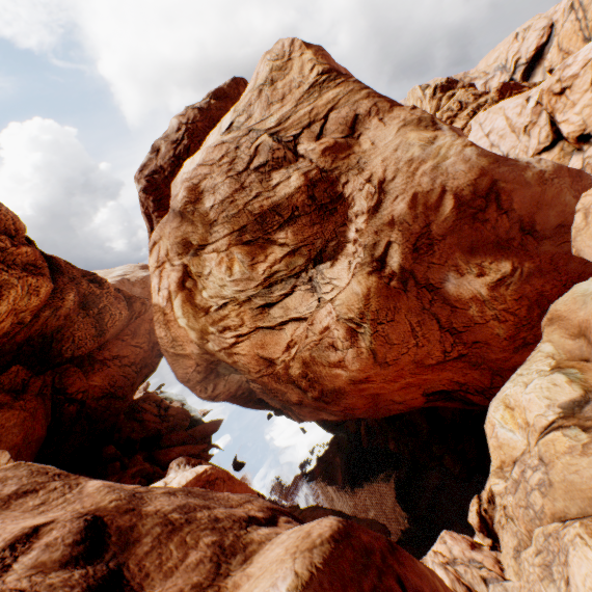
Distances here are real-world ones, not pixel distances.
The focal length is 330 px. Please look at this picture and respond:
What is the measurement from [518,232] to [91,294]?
34.6 m

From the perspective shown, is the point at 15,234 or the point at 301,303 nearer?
the point at 301,303

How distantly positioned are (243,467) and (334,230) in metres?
31.6

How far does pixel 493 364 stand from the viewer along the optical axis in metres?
16.8

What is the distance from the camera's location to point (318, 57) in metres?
24.4

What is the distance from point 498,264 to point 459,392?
693 centimetres

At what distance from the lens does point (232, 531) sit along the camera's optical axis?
4.33 m

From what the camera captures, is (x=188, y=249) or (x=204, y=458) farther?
(x=204, y=458)

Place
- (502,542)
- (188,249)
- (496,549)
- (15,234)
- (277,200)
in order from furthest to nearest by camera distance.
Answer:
1. (15,234)
2. (188,249)
3. (277,200)
4. (496,549)
5. (502,542)

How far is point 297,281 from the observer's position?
63.5ft

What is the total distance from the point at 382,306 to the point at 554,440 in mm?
8687

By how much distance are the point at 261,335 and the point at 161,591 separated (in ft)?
53.4

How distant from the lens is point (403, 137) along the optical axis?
61.1 feet

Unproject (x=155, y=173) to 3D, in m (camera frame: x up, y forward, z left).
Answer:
(15.81, 42.15, 18.23)

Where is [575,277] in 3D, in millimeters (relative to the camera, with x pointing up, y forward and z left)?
(873, 16049, -13089)

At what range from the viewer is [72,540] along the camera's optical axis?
351 cm

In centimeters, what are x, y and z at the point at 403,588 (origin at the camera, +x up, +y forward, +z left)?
(-329, 382, -120)

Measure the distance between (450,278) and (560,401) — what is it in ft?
26.5

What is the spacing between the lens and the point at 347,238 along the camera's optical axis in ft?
61.6

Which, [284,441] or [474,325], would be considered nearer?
[474,325]

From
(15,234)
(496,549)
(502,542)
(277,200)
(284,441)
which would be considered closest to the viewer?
(502,542)

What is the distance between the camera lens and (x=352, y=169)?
19302mm

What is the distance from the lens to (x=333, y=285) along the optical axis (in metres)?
18.0
